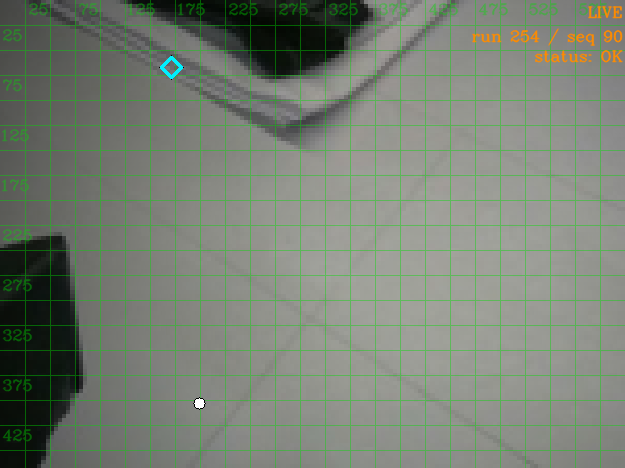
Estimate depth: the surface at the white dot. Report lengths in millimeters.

Estimated at 207 millimetres.

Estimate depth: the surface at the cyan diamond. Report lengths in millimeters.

The depth is 284 millimetres.

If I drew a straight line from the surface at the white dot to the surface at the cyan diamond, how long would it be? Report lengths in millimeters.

Around 144 millimetres.

